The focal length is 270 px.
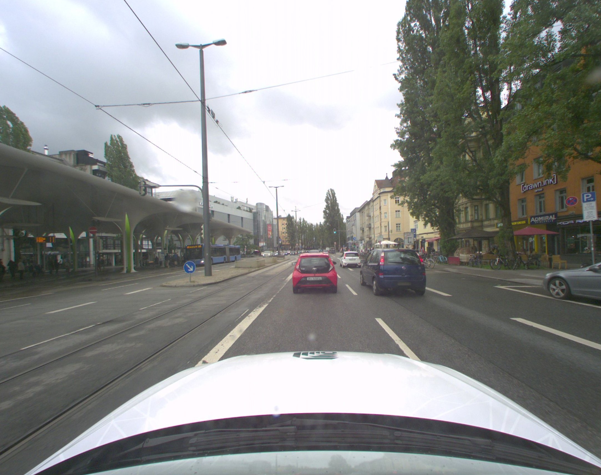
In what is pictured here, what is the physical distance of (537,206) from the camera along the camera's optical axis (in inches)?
943

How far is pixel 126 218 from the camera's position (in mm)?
28652

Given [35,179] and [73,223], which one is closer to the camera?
[35,179]

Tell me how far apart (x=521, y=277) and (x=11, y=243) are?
67377 mm

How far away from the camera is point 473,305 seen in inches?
276

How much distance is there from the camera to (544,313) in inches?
235

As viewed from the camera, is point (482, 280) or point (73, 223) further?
point (73, 223)

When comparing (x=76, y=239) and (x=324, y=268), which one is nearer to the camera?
(x=324, y=268)

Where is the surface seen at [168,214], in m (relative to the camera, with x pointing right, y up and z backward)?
(-15.95, 2.70, -33.67)

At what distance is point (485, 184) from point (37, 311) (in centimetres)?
2268

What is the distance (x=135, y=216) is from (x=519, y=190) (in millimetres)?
38064

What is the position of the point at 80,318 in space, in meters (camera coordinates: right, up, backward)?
(-5.33, -1.96, -6.70)

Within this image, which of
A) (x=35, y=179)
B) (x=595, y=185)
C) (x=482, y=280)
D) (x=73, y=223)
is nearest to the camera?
(x=482, y=280)

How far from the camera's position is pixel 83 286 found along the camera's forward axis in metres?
16.6

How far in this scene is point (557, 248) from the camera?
21.9m

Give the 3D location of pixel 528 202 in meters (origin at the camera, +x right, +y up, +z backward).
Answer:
(21.81, 3.32, -24.99)

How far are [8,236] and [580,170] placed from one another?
6219cm

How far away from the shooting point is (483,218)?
3156cm

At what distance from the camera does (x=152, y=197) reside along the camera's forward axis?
23.4 metres

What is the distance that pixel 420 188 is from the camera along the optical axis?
1036 inches

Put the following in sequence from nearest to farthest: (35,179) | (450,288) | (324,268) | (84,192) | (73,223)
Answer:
(324,268)
(450,288)
(35,179)
(84,192)
(73,223)

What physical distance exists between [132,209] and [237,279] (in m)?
17.5

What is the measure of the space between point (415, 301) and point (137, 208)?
88.1ft
